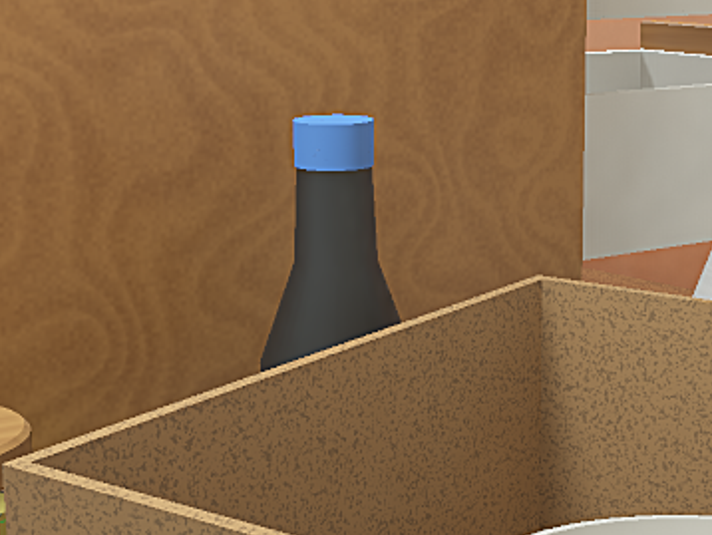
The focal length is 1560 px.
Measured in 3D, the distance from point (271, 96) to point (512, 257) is 5.9 inches.
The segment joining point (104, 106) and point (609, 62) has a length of 19.4 inches.
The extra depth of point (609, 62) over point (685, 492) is 17.8 inches.
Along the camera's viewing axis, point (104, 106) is 24.1 inches out.
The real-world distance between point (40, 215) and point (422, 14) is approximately 7.4 inches.
